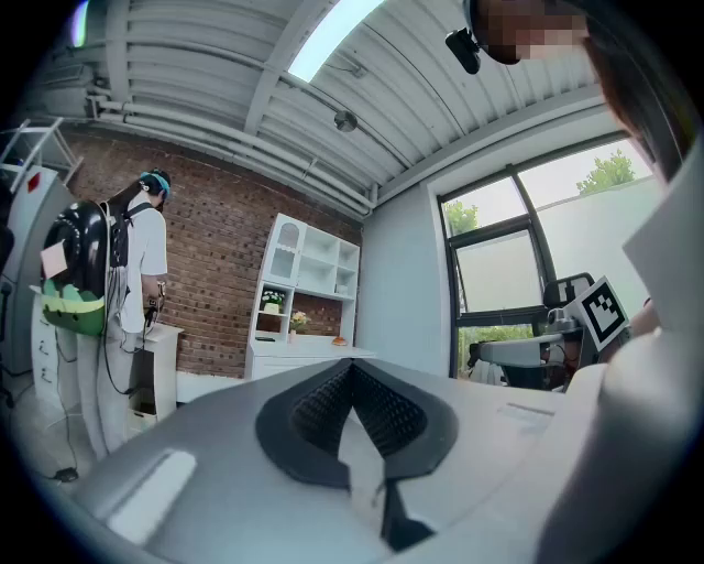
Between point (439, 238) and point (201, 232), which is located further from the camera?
point (439, 238)

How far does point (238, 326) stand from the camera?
1.331 m

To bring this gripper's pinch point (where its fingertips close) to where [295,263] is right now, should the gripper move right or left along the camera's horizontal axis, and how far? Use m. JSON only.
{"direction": "left", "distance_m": 0.525}

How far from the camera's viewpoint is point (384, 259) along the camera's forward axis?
209.9 centimetres

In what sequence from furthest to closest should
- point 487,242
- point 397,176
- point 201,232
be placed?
1. point 397,176
2. point 487,242
3. point 201,232

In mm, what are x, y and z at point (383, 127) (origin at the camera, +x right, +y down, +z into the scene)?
(337, -1663, 1422)

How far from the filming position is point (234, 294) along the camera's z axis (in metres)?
1.360

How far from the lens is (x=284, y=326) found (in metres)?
1.398

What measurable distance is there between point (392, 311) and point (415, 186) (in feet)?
5.410

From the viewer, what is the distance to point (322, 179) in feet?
6.146

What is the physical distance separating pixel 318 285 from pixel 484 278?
5.797 ft

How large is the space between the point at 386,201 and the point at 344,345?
82.40 inches

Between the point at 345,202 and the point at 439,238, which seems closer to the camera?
the point at 439,238

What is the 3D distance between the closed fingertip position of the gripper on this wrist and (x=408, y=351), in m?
1.645

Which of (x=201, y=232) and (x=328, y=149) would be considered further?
(x=328, y=149)

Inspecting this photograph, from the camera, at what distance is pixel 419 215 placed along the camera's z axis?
183.2 cm

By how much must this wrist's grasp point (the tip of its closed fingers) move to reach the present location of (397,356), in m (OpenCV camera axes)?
(0.457, 0.735, 1.482)

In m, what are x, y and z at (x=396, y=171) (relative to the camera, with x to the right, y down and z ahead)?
(0.604, -1.489, 2.009)

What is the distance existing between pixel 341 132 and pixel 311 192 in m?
0.855

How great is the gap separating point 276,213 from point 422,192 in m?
1.777

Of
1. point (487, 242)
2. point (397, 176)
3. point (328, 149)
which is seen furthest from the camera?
point (397, 176)

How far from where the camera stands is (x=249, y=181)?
156.1 cm

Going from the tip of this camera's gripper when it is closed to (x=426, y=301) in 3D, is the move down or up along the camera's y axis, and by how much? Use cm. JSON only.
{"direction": "down", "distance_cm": 15.5}

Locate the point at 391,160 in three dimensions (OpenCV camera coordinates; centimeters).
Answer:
(49.8, -154.4, 185.2)

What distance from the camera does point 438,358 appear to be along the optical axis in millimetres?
1282

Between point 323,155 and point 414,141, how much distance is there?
110.4 centimetres

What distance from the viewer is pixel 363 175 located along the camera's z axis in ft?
7.184
